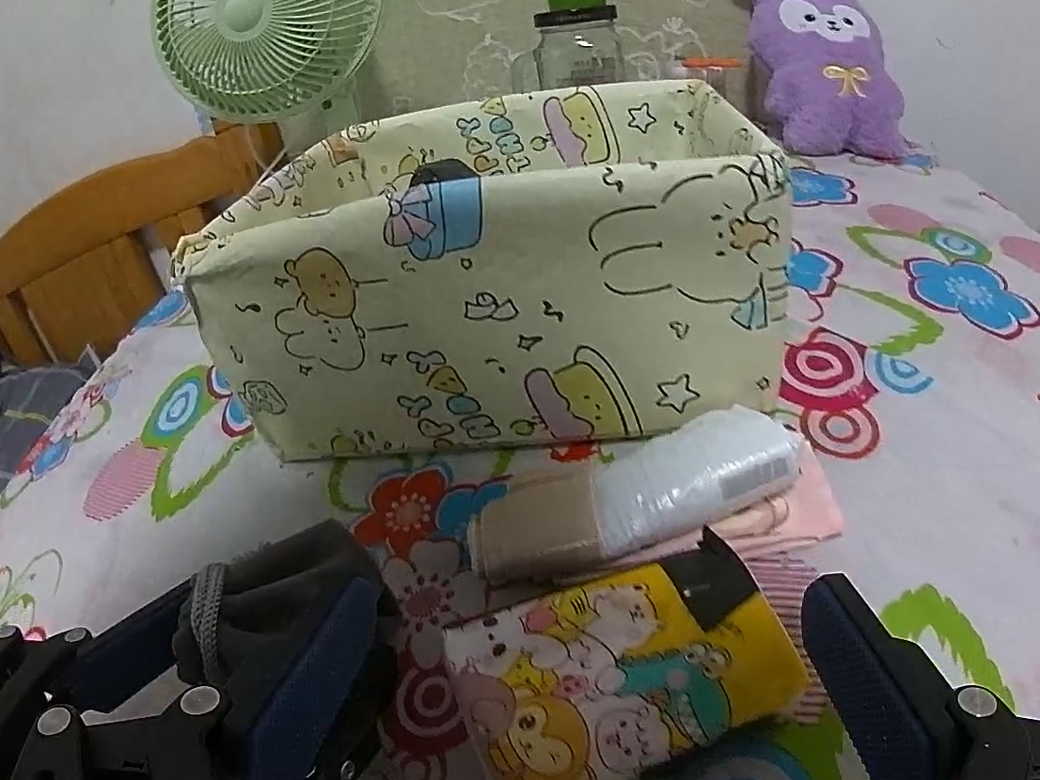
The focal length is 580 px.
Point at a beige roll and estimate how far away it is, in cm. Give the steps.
Location: (535, 539)
Edge pixels: (470, 563), (801, 439)
Apparent span = √((801 − 470)² + (563 − 439)²) = 353 px
True span ≈ 9.4 cm
Distance from the camera = focal length × true span / apparent span = 580 × 9.4 / 353 = 15.4 cm
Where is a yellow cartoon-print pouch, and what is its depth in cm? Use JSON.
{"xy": [629, 679], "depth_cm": 11.1}
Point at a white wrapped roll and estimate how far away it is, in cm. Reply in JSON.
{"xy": [695, 483], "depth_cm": 14.9}
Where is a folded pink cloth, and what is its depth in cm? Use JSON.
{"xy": [790, 519], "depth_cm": 15.9}
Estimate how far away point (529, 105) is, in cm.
25.0
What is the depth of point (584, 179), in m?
0.135
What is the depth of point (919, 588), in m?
0.140
